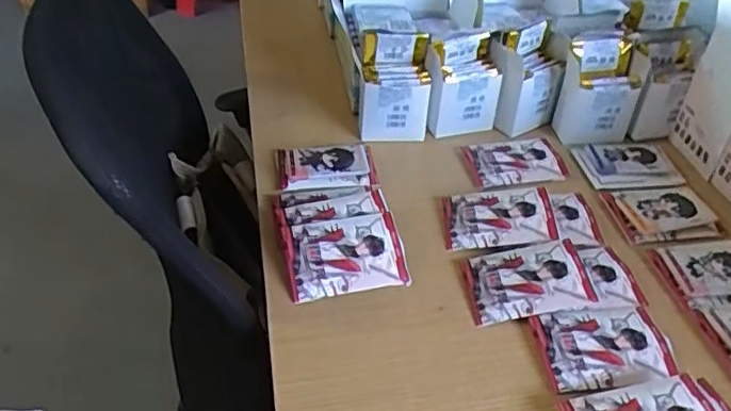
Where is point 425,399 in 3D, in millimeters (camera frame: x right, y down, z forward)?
(45, 146, 479)

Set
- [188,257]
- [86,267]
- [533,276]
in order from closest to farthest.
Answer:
[188,257]
[533,276]
[86,267]

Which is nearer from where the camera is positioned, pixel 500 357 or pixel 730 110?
pixel 500 357

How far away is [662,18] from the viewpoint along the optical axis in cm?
77.0

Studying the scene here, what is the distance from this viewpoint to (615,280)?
0.566 metres

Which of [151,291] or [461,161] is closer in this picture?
[461,161]

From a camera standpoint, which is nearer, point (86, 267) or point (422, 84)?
point (422, 84)

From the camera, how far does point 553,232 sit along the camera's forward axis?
60.2 centimetres

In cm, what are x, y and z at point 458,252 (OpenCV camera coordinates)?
(8.8, 4.5, 60.2)

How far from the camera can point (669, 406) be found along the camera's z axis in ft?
1.476

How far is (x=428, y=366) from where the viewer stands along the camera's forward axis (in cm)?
50.1

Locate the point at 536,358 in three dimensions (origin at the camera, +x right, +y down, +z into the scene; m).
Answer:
(0.135, 0.121, 0.503)

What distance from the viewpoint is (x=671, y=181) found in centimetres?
68.6

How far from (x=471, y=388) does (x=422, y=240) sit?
170 millimetres

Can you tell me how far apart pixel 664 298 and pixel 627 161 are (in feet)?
0.648

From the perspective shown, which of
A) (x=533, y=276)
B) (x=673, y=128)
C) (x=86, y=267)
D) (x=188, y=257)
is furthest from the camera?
(x=86, y=267)

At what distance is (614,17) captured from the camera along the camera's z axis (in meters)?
0.771

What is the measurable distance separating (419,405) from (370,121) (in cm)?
35.2

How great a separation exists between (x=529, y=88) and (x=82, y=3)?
50.9 cm

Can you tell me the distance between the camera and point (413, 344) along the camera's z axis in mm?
520

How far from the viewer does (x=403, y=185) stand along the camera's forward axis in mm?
687

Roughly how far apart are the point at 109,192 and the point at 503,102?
0.479m

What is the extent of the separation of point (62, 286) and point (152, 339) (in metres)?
0.389
